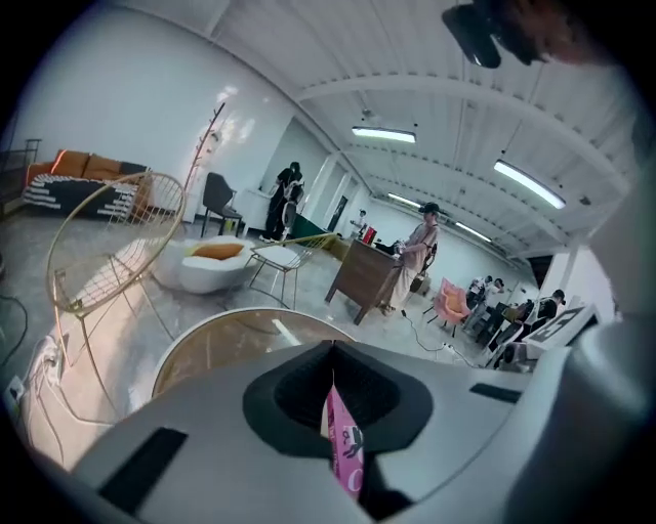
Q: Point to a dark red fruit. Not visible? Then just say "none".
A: none
Q: How far is pixel (463, 249) from where the picture was taken?
A: 13.4ft
